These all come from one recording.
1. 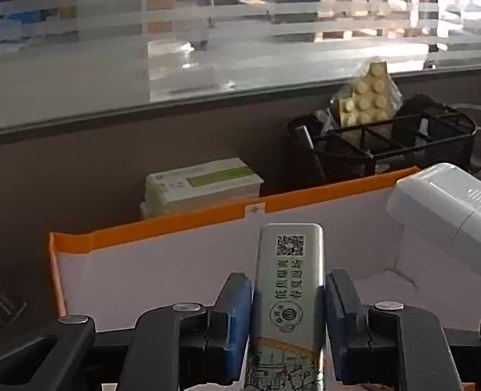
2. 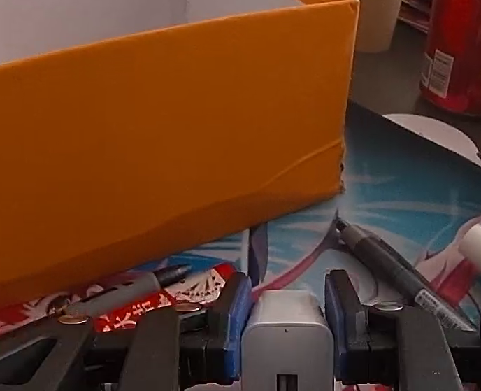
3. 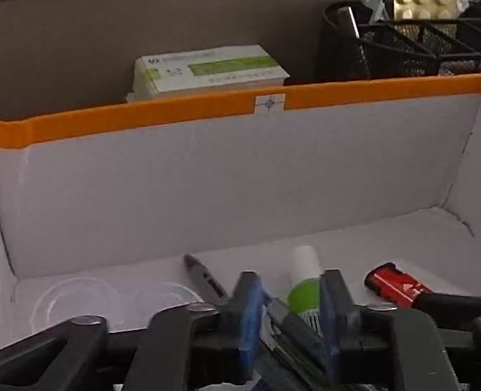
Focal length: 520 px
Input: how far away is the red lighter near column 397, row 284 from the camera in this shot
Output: about 23.8 cm
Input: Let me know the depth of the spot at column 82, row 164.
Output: about 23.5 cm
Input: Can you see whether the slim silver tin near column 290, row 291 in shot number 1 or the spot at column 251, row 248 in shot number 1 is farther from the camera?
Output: the spot at column 251, row 248 in shot number 1
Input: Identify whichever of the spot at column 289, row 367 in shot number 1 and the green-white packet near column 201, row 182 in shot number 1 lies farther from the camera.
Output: the green-white packet near column 201, row 182 in shot number 1
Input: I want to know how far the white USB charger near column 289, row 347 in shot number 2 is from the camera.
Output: about 10.7 cm
